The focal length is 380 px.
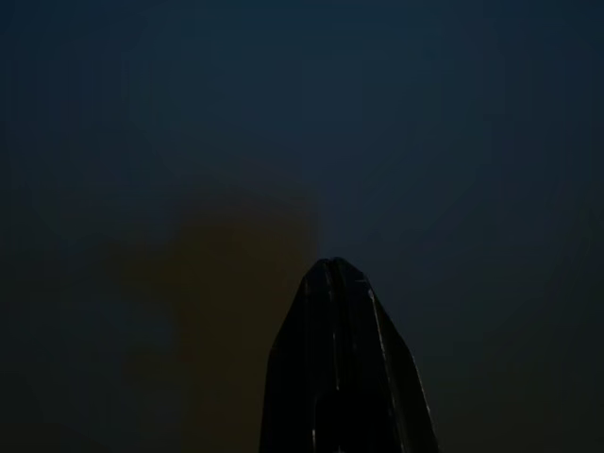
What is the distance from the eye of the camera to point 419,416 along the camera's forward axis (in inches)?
2.58

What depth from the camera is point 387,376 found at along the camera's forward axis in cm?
7.0

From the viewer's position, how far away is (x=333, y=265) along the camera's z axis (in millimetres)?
103

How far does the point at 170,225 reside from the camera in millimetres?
131

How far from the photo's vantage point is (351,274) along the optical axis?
3.68 inches

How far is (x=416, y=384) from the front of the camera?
7.2 centimetres

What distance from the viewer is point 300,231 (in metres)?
0.140

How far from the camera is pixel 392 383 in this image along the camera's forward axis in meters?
0.069

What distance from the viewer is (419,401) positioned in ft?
0.226
